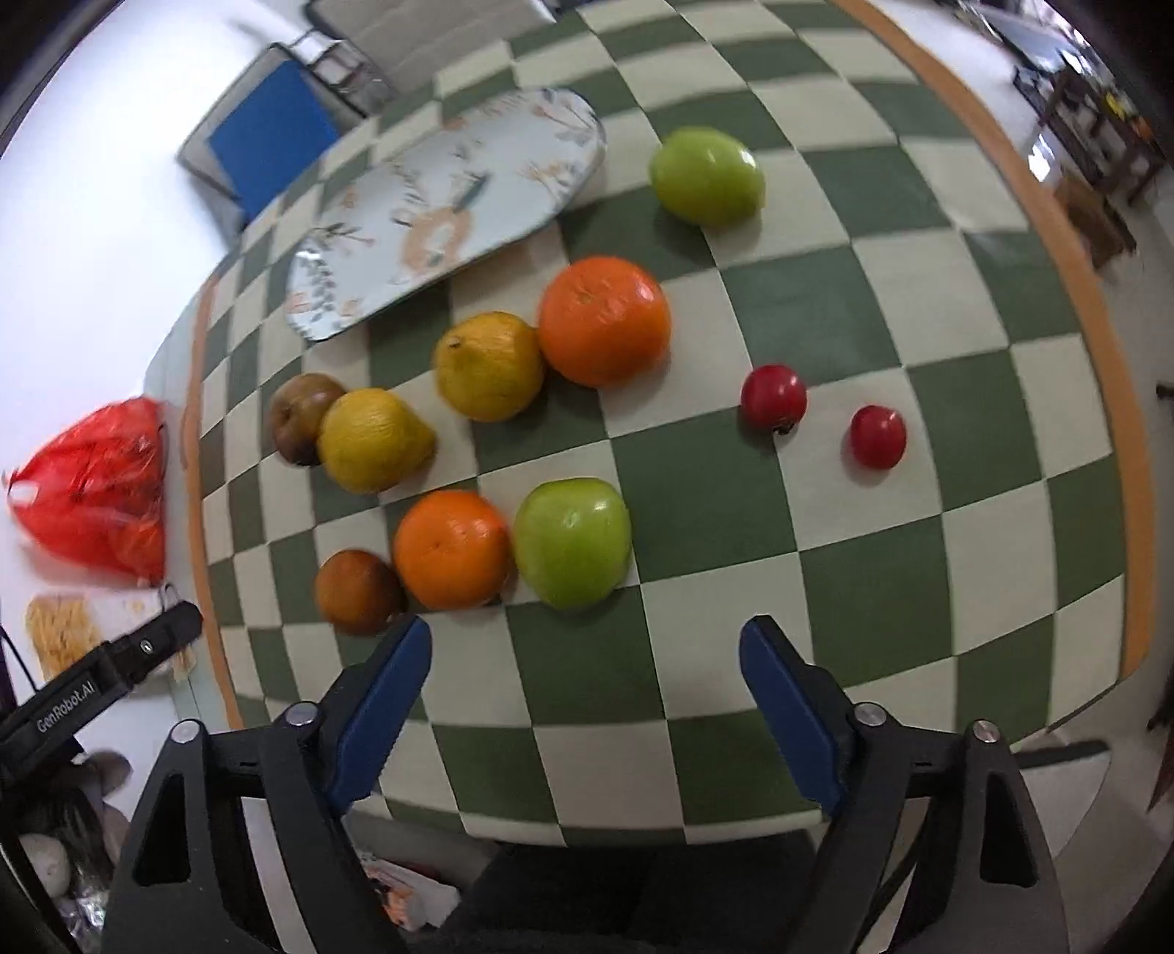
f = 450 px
To fit around the green apple seen at (x=572, y=528), the fingers should spread 2.0 inches.
In the real scene, the big orange seen at (x=605, y=326) and the green apple seen at (x=572, y=528) are separated by 3.4 inches, point to point.
Along the camera's viewing axis, the green apple seen at (x=572, y=528) is 7.4 inches out.
From the viewpoint of this photo, the oval patterned plate is 9.6 inches away.
Looking through the camera, the big orange seen at (x=605, y=326) is about 7.2 inches away.
